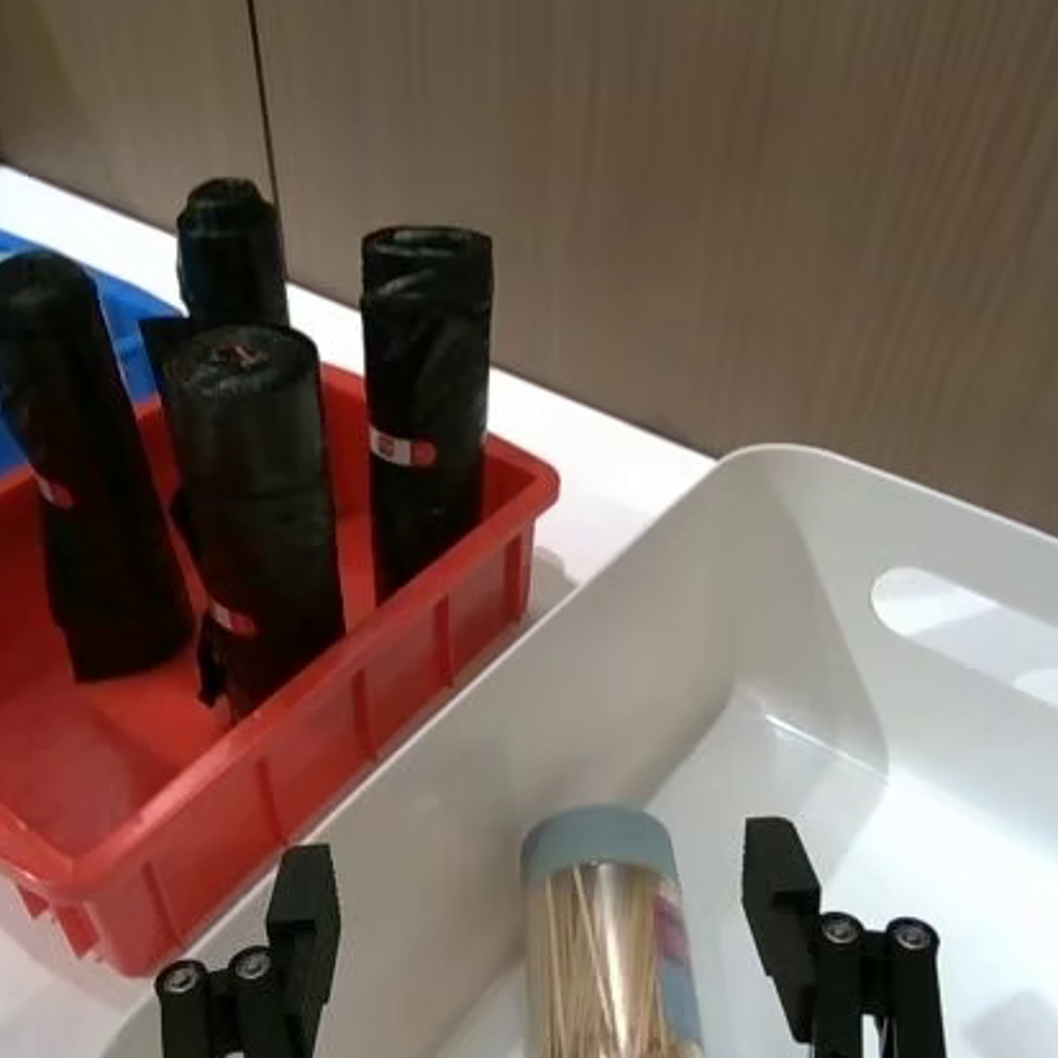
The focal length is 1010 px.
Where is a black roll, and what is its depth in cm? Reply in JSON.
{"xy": [426, 275], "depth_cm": 33.9}
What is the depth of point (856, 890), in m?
0.345
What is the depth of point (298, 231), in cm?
65.5
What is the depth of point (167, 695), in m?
0.398
